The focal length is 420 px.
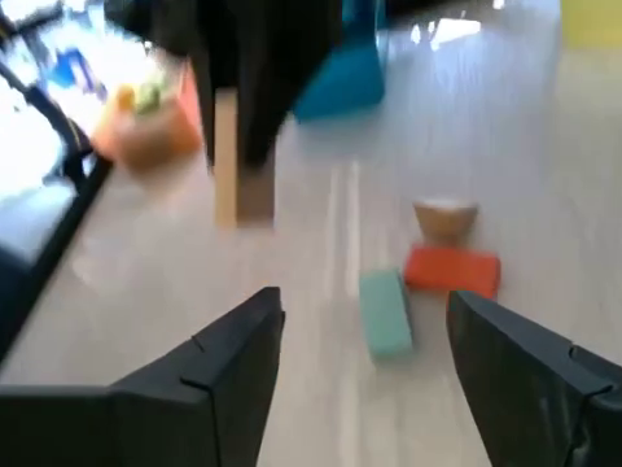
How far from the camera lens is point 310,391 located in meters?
0.282

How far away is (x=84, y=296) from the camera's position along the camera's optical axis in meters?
0.432

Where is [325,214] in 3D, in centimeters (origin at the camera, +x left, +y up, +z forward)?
(-1.4, 1.7, 37.8)

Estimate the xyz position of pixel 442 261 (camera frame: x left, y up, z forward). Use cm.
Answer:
(-9.1, -1.9, 29.0)

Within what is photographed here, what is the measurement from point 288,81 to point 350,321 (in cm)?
17.8

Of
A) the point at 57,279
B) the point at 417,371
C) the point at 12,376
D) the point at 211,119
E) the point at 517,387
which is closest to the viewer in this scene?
the point at 517,387

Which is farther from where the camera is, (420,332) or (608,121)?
(608,121)

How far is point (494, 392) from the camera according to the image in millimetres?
81

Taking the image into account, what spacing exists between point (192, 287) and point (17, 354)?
0.199 metres

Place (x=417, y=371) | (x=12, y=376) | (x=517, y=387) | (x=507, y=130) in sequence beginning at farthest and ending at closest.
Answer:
(x=12, y=376) → (x=507, y=130) → (x=417, y=371) → (x=517, y=387)

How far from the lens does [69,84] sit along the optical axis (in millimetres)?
2621

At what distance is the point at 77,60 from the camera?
268.1cm

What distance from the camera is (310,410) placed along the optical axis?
27.3 centimetres

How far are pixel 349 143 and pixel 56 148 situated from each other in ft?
10.137

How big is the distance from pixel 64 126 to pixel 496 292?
2.983 metres

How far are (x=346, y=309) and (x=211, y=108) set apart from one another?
177 millimetres

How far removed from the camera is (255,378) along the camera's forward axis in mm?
82

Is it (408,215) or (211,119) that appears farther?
(408,215)

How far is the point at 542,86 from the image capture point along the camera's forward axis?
0.379 metres

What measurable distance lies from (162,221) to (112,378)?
0.175m

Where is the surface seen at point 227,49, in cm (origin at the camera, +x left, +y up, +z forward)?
(4.0, 8.7, 20.0)

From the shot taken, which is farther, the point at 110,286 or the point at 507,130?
the point at 110,286

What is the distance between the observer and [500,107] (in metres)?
0.381
